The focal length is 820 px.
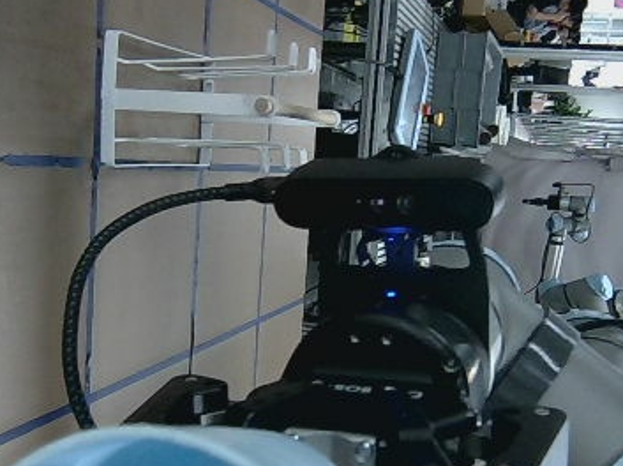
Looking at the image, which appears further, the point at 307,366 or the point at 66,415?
the point at 66,415

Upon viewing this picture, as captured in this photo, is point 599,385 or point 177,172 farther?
point 177,172

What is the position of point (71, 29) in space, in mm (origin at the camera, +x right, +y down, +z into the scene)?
(-215, -183, 746)

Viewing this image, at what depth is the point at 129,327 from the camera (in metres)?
0.90

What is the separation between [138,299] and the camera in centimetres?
90.8

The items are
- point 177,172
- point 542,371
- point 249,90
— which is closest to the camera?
point 542,371

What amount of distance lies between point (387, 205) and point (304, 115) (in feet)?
1.90

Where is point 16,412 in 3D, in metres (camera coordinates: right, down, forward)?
(-0.259, 0.158, 0.721)

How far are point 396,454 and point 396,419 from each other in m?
0.02

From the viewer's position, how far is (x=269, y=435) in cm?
18.2

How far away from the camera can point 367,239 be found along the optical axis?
0.31 metres

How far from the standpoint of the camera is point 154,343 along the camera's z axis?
0.95m

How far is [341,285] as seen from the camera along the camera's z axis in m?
0.32

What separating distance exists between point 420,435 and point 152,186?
2.347 ft

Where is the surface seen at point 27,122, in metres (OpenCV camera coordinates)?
(-0.240, -0.093, 0.700)

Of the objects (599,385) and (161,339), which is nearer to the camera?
(599,385)

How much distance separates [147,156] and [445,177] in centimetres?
65.2

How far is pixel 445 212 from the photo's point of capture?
0.29m

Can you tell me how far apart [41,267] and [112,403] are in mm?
207

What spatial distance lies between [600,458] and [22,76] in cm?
53.9

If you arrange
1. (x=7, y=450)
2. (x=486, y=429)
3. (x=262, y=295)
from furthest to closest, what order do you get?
(x=262, y=295), (x=7, y=450), (x=486, y=429)

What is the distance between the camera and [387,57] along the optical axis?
1.96 m

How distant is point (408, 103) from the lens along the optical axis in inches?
78.75
